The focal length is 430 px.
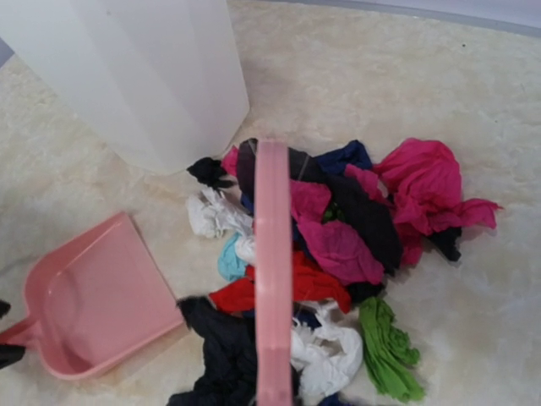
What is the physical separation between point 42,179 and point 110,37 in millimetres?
287

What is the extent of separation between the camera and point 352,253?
319 millimetres

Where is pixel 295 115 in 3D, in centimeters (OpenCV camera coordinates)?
(3.1, -9.2, 44.8)

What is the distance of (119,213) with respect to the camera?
42.7 centimetres

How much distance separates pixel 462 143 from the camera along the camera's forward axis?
0.382m

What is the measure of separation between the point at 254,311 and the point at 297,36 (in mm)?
351

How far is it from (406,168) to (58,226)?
364 mm

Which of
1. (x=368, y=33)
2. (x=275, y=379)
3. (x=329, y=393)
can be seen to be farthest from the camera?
(x=368, y=33)

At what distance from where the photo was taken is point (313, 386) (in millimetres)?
300

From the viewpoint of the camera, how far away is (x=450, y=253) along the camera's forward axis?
12.54 inches

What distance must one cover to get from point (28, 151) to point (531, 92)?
610 millimetres

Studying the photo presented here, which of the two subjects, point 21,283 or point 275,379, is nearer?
point 275,379

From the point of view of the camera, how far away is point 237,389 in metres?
0.298

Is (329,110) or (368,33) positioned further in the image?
(368,33)

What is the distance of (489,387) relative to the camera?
0.893ft

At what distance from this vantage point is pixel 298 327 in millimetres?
309

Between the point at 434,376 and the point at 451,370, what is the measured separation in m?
0.014

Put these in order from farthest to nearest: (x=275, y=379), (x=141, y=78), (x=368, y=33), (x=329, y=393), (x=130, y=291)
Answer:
1. (x=368, y=33)
2. (x=130, y=291)
3. (x=141, y=78)
4. (x=329, y=393)
5. (x=275, y=379)

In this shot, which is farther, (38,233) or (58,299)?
(38,233)

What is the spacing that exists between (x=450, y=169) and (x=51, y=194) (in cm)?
42.9

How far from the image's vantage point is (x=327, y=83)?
1.517 feet

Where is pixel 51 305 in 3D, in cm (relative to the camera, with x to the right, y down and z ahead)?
(-21.4, 10.2, 39.5)

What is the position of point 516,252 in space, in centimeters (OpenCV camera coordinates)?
(20.2, 4.0, 31.7)
